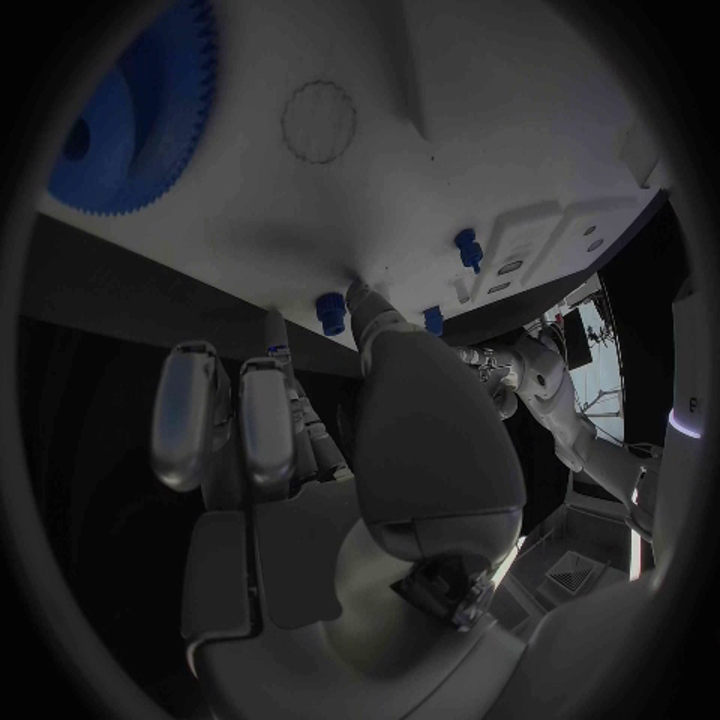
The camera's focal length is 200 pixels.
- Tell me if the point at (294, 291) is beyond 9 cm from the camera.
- yep
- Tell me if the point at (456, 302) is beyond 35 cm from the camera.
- nope
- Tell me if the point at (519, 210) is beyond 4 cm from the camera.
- yep
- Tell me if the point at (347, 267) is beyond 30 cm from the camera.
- nope
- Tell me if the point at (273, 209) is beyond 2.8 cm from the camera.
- yep
